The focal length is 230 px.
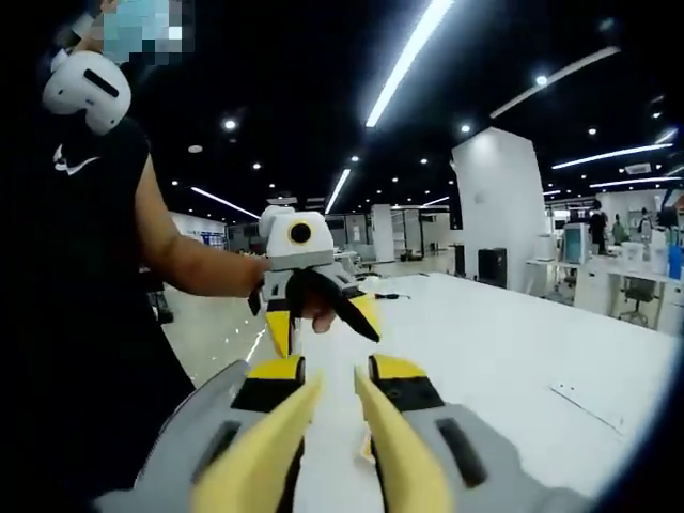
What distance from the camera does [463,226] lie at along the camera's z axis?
315.1cm

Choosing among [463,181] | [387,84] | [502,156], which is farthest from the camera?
[463,181]

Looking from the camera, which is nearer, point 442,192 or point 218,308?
point 218,308

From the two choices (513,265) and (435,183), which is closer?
(513,265)

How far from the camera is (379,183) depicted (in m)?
4.988

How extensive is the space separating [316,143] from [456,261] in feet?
9.986

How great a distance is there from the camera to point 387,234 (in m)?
6.000

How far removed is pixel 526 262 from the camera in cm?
200.0

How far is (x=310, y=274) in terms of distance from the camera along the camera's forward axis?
25.3cm

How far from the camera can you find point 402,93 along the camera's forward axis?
200.6 centimetres

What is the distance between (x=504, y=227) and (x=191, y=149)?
15.228 feet

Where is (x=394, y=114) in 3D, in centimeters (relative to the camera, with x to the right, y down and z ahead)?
(73.3, -189.2, 245.5)

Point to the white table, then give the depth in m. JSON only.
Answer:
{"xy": [513, 352], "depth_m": 0.479}

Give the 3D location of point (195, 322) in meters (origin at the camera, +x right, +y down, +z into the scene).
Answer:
(-2.590, 1.141, 3.339)

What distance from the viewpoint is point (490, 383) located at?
0.389m

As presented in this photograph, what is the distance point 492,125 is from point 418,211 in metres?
3.667

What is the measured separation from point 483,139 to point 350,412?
11.302 feet

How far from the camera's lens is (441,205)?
18.150 ft

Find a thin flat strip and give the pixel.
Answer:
(583, 406)
